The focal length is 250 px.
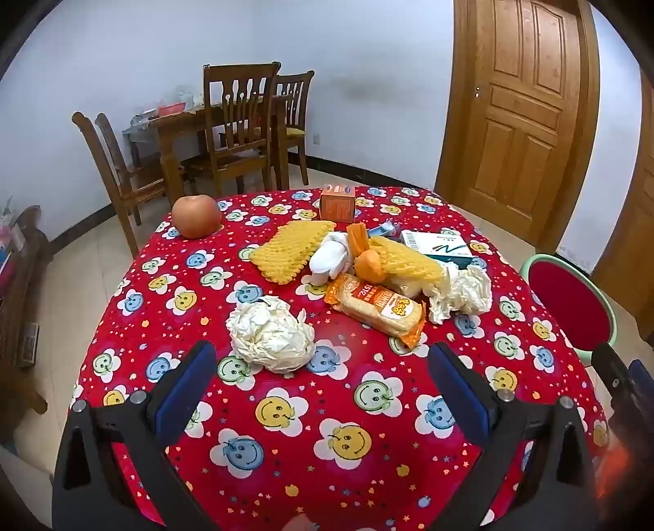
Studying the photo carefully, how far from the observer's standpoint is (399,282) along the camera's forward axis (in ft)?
0.774

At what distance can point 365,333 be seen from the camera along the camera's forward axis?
21.4cm

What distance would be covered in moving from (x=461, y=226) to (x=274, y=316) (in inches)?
13.63

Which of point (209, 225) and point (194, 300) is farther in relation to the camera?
point (209, 225)

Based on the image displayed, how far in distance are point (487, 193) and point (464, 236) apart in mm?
1586

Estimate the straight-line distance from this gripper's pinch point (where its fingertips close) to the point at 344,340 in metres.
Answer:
0.085

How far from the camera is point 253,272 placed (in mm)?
277

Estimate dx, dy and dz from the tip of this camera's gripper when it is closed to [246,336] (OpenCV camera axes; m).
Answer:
(-0.055, 0.012, 0.037)

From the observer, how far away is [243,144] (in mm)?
1096

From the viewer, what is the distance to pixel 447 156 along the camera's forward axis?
1375 millimetres

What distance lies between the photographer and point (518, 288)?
0.256m

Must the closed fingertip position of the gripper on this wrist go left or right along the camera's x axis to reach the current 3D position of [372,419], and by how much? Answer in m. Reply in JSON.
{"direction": "right", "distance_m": 0.034}

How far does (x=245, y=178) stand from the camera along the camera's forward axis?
6.525 ft

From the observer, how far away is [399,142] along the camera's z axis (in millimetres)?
1578

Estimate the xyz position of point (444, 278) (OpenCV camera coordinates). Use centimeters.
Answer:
(11.2, 0.8, 21.6)

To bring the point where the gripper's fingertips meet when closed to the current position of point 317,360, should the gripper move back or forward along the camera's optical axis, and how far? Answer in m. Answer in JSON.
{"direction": "forward", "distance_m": 0.066}

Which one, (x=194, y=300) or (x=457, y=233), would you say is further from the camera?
(x=457, y=233)

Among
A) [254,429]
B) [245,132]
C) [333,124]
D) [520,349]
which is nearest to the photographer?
[254,429]

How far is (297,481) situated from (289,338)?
103mm

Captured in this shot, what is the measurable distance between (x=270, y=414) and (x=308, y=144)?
92.44 inches

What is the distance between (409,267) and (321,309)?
0.090m

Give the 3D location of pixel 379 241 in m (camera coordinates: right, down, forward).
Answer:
(0.054, -0.029, 0.240)

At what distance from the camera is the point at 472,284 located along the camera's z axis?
0.674ft

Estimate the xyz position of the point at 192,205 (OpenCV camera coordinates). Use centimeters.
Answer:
(-18.8, -9.3, 31.5)

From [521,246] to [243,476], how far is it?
6.318 feet

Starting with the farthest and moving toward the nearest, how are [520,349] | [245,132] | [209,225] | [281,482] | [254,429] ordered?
[245,132]
[209,225]
[520,349]
[254,429]
[281,482]

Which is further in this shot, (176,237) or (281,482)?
(176,237)
